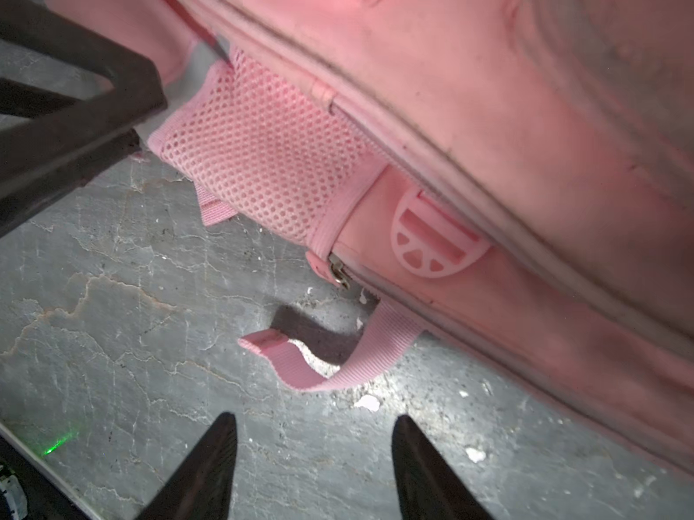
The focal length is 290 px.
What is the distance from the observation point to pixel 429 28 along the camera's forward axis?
0.085 m

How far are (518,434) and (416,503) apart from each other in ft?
0.301

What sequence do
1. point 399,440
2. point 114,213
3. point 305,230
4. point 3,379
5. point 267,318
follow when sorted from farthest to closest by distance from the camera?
point 3,379 → point 114,213 → point 267,318 → point 305,230 → point 399,440

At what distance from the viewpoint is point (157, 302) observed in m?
0.181

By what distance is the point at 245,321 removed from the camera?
0.546ft

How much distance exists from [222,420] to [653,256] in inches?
4.98

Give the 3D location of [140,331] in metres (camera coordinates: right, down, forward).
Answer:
(-0.140, 0.045, 0.187)

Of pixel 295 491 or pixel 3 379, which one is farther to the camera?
pixel 3 379

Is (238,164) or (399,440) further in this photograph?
(238,164)

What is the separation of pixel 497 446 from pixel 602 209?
106 millimetres

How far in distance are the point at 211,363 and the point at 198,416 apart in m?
0.037

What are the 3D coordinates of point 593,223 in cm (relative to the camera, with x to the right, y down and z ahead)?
(6.6, -0.9, 8.6)

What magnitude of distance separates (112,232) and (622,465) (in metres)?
0.290

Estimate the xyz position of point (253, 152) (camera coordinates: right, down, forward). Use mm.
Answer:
(-36, -38, 108)

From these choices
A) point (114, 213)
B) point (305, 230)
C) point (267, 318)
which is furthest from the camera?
point (114, 213)

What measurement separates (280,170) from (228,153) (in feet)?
0.070

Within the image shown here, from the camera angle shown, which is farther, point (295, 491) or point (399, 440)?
point (295, 491)

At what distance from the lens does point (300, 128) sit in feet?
0.360

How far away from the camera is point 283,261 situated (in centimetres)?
15.7

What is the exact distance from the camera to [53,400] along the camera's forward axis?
0.715 ft

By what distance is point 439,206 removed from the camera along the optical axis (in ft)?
0.336

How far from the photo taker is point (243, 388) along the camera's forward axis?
0.171 metres

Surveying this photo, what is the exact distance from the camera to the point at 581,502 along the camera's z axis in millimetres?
135
